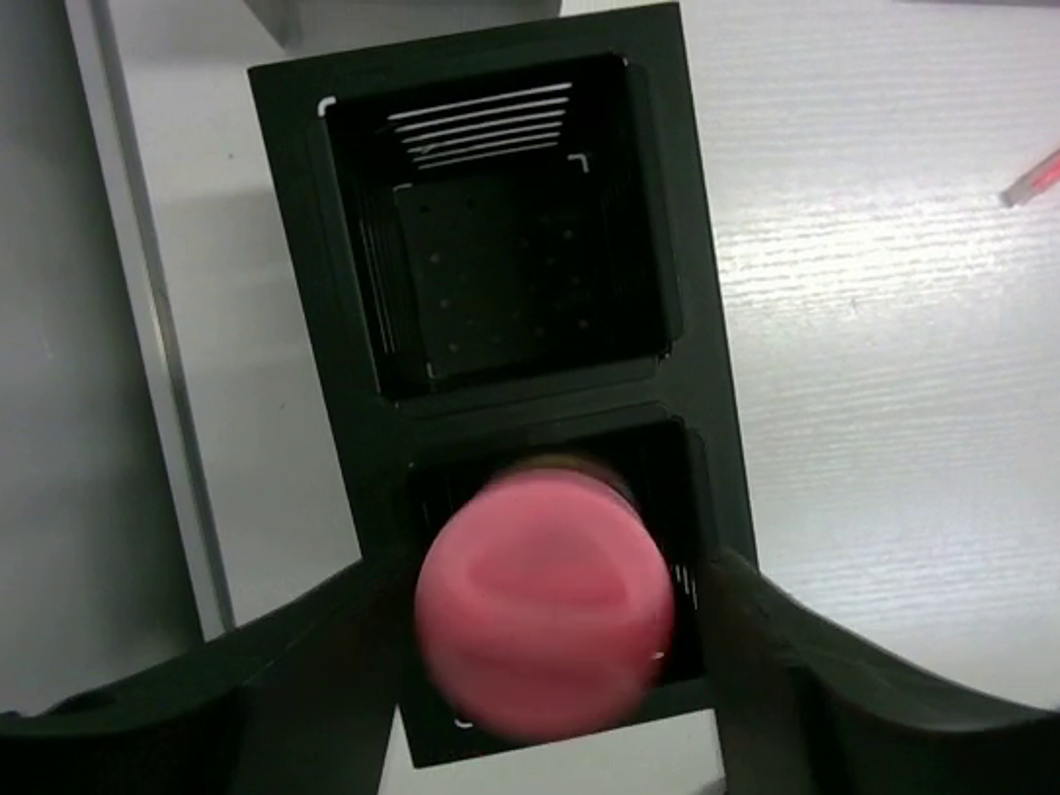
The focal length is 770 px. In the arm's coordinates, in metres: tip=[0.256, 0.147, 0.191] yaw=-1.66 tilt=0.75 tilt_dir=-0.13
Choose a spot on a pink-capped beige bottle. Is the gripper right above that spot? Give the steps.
Pink-capped beige bottle: pixel (545, 606)
Going straight down, the gripper lands at: (550, 564)
Gap right in the picture ≈ -0.001 m
Gap up in the picture ≈ -0.001 m
Picture right, in the arm's axes = (cos(yaw), sin(yaw)) = (cos(-1.66), sin(-1.66)) = (-0.089, -0.996)
Picture up, in the arm's axes = (-sin(yaw), cos(yaw)) = (0.996, -0.089)
Move = gap right * picture right + gap up * picture up = -0.001 * (-0.089, -0.996) + (-0.001) * (0.996, -0.089) = (-0.001, 0.001) m
Goal = tip + move = (0.256, 0.147) + (-0.001, 0.001) = (0.255, 0.148) m
Distance to move = sqrt((-0.001)^2 + 0.001^2) = 0.001 m
Lined up (within 0.02 m)? 0.001 < 0.02, so yes
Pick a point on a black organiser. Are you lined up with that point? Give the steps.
Black organiser: pixel (697, 372)
Going straight down, the gripper lands at: (550, 564)
Gap right in the picture ≈ 0.039 m
Gap up in the picture ≈ 0.037 m
Picture right, in the arm's axes = (cos(yaw), sin(yaw)) = (cos(-1.66), sin(-1.66)) = (-0.089, -0.996)
Picture up, in the arm's axes = (-sin(yaw), cos(yaw)) = (0.996, -0.089)
Move = gap right * picture right + gap up * picture up = 0.039 * (-0.089, -0.996) + 0.037 * (0.996, -0.089) = (0.033, -0.042) m
Goal = tip + move = (0.256, 0.147) + (0.033, -0.042) = (0.289, 0.105) m
Distance to move = sqrt(0.033^2 + (-0.042)^2) = 0.053 m
Lined up (within 0.02 m)? 0.053 >= 0.02, so no
